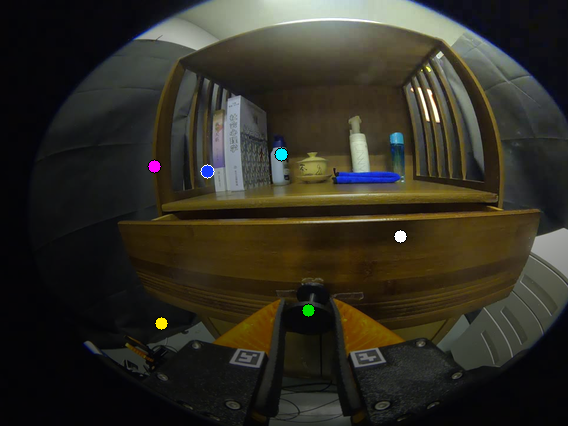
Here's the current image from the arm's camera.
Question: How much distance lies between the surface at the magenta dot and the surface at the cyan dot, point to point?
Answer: about 10.6 inches

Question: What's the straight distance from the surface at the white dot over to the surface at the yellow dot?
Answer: about 42.7 inches

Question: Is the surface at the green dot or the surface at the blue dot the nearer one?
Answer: the surface at the green dot

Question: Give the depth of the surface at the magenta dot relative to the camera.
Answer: about 10.2 inches

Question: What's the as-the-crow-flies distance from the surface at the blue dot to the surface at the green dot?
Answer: about 15.5 inches

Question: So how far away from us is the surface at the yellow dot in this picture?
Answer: about 26.1 inches

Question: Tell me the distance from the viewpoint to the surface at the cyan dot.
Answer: about 16.5 inches

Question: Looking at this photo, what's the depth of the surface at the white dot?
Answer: about 4.6 inches

